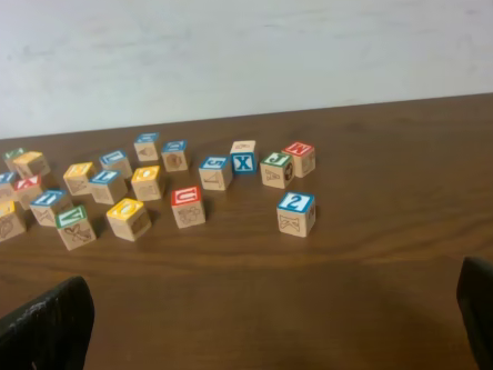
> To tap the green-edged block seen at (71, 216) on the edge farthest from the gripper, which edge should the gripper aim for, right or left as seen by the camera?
left
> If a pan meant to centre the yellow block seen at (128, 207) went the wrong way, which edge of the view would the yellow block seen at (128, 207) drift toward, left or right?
left
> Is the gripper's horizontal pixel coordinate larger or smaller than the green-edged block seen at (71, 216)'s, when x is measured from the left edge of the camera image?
larger
